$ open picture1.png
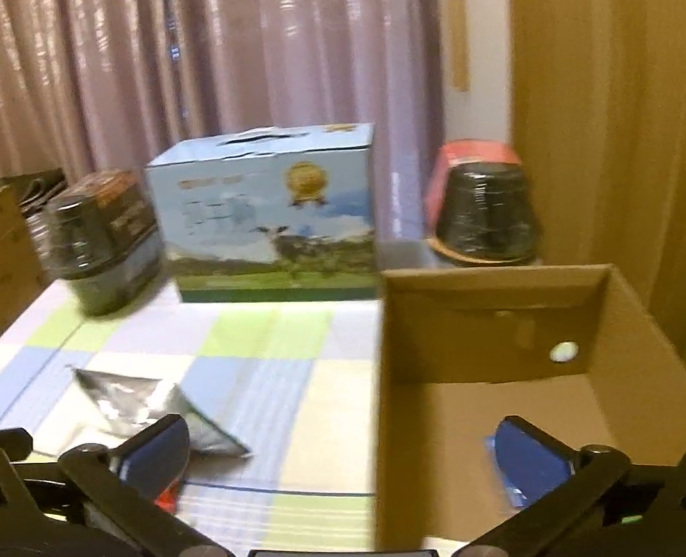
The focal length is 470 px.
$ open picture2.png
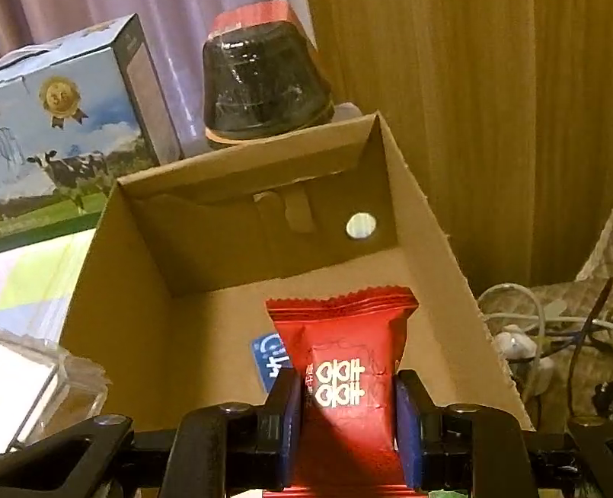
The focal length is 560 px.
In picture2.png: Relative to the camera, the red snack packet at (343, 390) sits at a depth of 139 millimetres.
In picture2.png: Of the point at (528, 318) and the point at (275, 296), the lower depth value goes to the point at (275, 296).
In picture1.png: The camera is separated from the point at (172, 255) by 613 millimetres.
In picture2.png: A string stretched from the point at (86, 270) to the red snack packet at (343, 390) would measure 258 millimetres.
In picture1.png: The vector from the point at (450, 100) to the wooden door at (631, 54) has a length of 726 millimetres.
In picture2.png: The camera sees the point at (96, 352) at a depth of 334 millimetres.
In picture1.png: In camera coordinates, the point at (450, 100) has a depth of 1266 millimetres.
